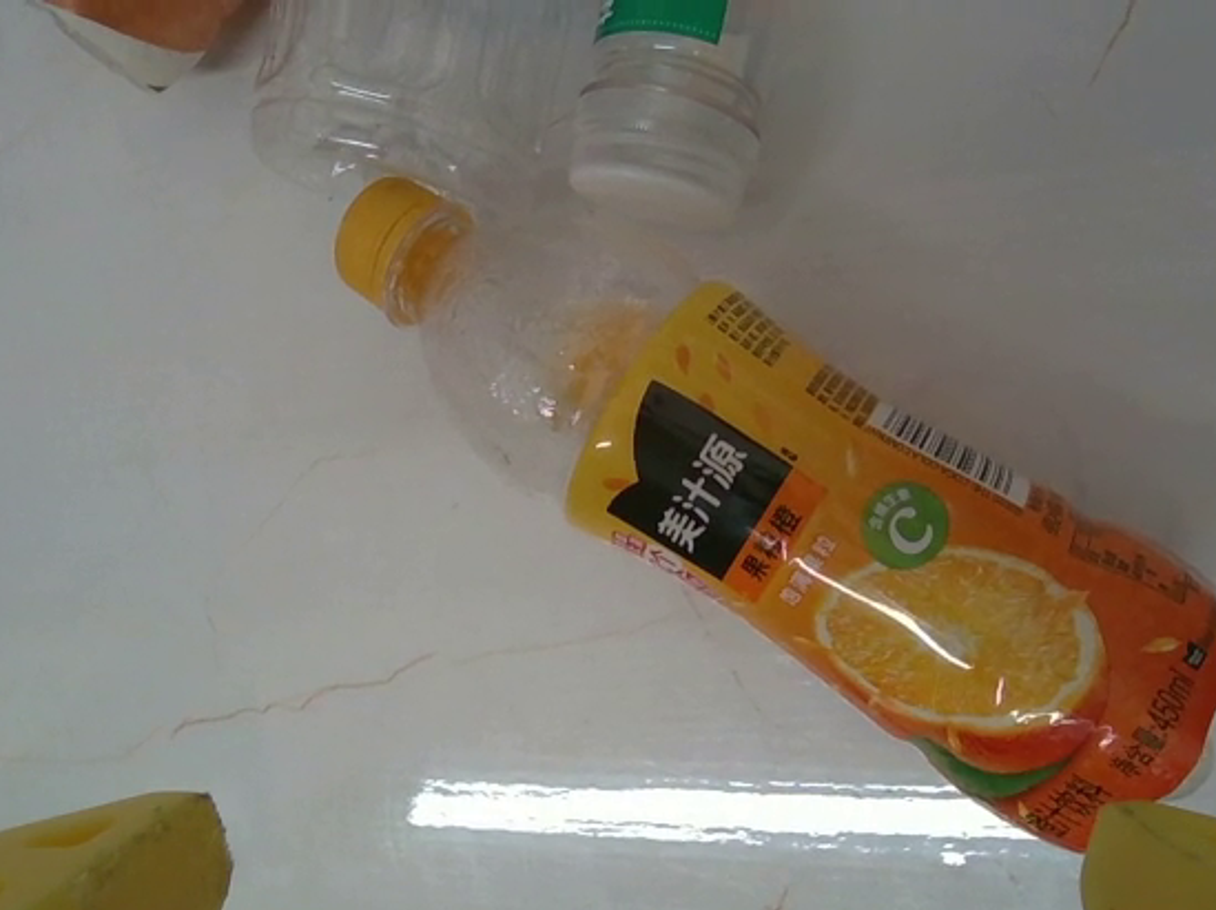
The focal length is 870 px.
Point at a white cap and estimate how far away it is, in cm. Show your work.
Pixel: (658, 111)
Endpoints: (577, 130), (745, 186)
Span in the image = √((745 − 577)² + (186 − 130)²) = 177 px
Actual span ≈ 3.8 cm
Distance = focal length × actual span ÷ span in the image = 870 × 3.8 ÷ 177 = 18.7 cm
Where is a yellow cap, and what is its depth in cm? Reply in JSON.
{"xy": [393, 240], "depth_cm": 19.4}
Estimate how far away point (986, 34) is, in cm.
20.1
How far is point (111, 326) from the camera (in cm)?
26.6
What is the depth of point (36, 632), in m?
0.282
